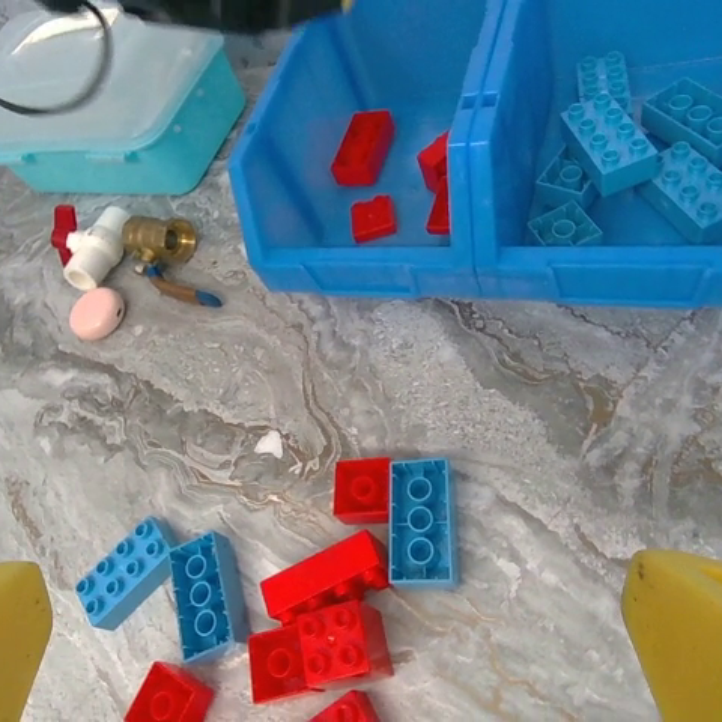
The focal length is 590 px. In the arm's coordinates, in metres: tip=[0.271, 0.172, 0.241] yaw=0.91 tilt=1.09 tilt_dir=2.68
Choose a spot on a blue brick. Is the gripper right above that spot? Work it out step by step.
Blue brick: pixel (125, 578)
Spot straight below the gripper: (516, 701)
Error right in the image ≈ -0.212 m
Error up in the image ≈ 0.073 m
Image right, in the arm's axes = (cos(yaw), sin(yaw)) = (cos(0.91), sin(0.91)) = (0.614, 0.790)
Image up, in the arm's axes = (-sin(yaw), cos(yaw)) = (-0.790, 0.614)
Move = error right · image right + error up · image up = -0.212 · (0.614, 0.790) + 0.073 · (-0.790, 0.614) = (-0.188, -0.123) m
New position = tip + move = (0.271, 0.172) + (-0.188, -0.123) = (0.083, 0.049) m
Length of the move = √((-0.188)² + (-0.123)²) = 0.225 m
Lined up (within 0.02 m)? 0.225 ≥ 0.02, so no
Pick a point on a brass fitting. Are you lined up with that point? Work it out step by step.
Brass fitting: pixel (152, 239)
Spot straight below the gripper: (516, 701)
Error right in the image ≈ -0.225 m
Error up in the image ≈ 0.345 m
Image right, in the arm's axes = (cos(yaw), sin(yaw)) = (cos(0.91), sin(0.91)) = (0.614, 0.790)
Image up, in the arm's axes = (-sin(yaw), cos(yaw)) = (-0.790, 0.614)
Move = error right · image right + error up · image up = -0.225 · (0.614, 0.790) + 0.345 · (-0.790, 0.614) = (-0.411, 0.034) m
New position = tip + move = (0.271, 0.172) + (-0.411, 0.034) = (-0.140, 0.206) m
Length of the move = √((-0.411)² + 0.034²) = 0.412 m
Lined up (within 0.02 m)? 0.412 ≥ 0.02, so no
